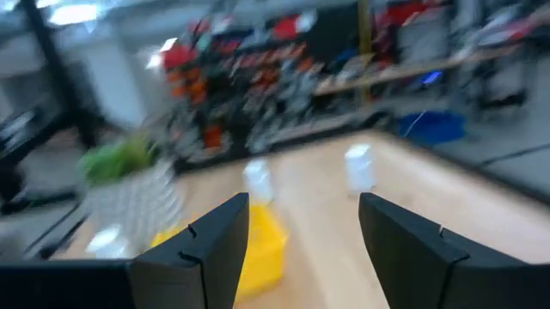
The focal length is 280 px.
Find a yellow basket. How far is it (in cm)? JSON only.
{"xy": [262, 273], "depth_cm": 30.4}
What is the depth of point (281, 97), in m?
2.315
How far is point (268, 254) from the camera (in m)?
0.295
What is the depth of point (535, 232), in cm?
31.6
